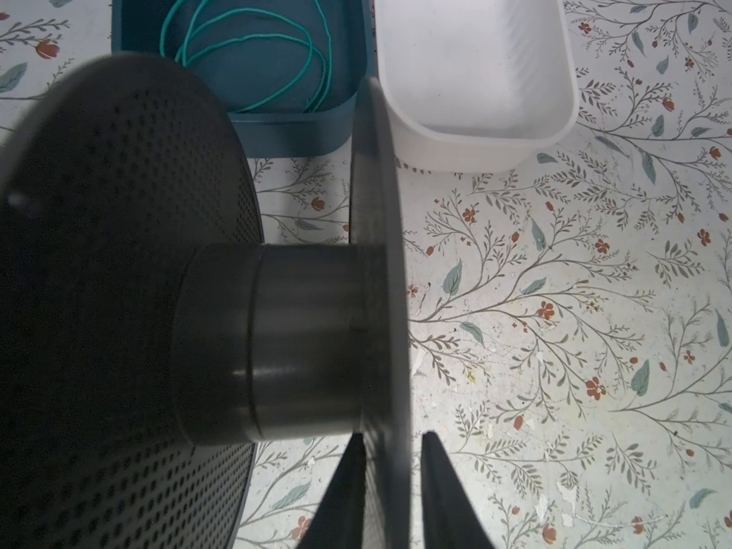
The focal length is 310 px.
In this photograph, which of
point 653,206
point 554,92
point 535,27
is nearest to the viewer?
point 554,92

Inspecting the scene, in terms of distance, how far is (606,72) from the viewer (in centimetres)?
32.7

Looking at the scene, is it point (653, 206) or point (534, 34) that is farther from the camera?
point (653, 206)

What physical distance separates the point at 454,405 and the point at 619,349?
167mm

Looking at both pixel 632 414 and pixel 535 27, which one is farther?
pixel 535 27

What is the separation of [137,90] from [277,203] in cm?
17.7

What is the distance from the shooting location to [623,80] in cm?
32.7

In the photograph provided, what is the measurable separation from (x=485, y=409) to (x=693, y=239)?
287 mm

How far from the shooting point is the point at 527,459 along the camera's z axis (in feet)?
0.786

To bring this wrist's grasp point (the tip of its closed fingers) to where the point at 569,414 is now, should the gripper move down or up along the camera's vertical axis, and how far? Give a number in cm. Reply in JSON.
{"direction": "down", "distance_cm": 6.1}

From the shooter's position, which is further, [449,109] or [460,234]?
[449,109]

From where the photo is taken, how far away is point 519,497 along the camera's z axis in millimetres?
234

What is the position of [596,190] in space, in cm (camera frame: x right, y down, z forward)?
(23.6, -8.0, 29.6)

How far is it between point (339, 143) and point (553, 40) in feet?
0.676

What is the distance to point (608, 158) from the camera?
11.98 inches

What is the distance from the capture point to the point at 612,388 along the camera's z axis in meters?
0.257

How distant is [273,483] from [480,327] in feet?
0.630

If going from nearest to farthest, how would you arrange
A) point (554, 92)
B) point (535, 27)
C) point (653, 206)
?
1. point (554, 92)
2. point (535, 27)
3. point (653, 206)

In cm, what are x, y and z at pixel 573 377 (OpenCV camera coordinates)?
(18.3, 8.5, 25.6)

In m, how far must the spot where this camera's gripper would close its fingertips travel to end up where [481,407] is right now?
0.182

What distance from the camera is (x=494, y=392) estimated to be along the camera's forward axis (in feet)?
0.814

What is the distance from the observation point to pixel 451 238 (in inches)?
10.68

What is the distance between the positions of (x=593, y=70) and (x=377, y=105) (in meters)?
0.402

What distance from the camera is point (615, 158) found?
30.5 cm

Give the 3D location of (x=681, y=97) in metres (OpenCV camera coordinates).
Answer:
(0.372, -0.196, 0.331)

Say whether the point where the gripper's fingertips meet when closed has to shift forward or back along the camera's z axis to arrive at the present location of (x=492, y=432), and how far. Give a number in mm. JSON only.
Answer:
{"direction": "forward", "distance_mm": 148}

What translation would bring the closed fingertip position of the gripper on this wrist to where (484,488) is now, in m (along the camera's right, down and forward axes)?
(0.086, 0.105, 0.139)
